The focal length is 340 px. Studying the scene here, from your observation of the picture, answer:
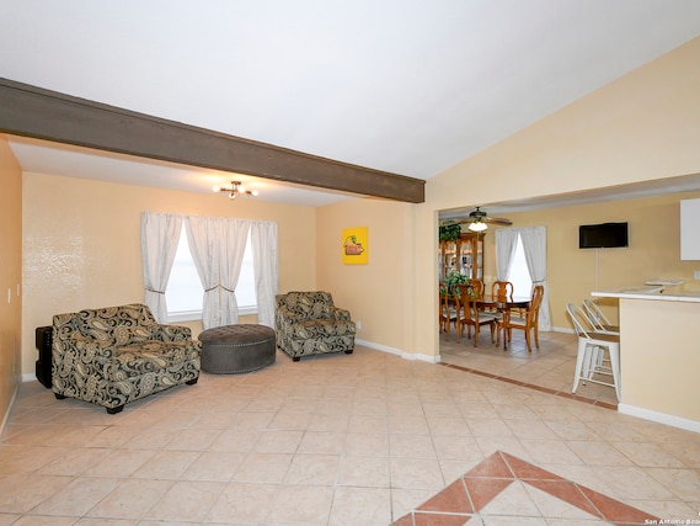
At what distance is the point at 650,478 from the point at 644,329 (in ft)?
4.39

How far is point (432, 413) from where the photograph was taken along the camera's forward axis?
3.07 metres

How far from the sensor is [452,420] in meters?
2.92

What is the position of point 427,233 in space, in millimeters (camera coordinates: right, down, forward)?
(1090, -414, 4709)

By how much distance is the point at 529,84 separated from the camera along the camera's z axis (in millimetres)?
2929

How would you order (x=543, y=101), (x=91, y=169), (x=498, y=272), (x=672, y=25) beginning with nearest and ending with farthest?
(x=672, y=25), (x=543, y=101), (x=91, y=169), (x=498, y=272)

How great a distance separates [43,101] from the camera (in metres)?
2.14

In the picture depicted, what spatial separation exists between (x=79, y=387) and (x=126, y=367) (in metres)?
0.56

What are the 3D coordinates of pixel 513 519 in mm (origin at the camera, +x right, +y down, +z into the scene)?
(879, 1374, 1793)

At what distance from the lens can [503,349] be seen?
17.2 feet

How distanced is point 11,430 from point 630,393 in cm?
532

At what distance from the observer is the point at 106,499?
202 centimetres

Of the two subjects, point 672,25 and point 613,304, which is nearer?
point 672,25

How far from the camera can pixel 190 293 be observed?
5.27 meters

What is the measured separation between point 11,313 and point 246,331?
2.32 m

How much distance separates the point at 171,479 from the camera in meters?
2.19

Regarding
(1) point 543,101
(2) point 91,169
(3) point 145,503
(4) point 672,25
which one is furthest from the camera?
(2) point 91,169

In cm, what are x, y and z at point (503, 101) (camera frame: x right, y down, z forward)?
(144, -150, 312)

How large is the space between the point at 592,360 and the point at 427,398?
203cm

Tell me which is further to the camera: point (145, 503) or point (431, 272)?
point (431, 272)

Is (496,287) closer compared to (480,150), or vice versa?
(480,150)

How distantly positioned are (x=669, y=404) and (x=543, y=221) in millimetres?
4590

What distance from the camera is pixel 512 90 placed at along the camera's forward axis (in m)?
2.97
